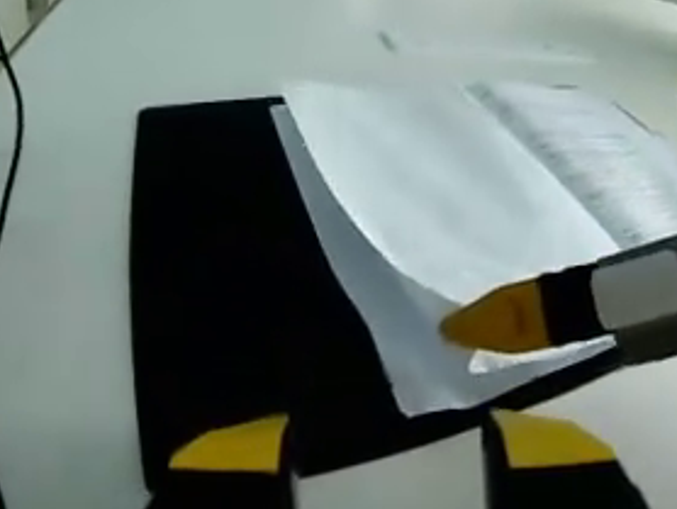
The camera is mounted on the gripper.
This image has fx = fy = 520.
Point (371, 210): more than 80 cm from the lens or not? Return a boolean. False
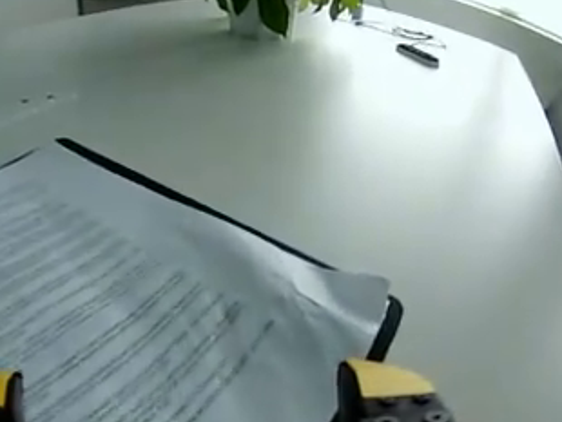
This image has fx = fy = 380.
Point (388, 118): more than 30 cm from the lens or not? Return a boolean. True
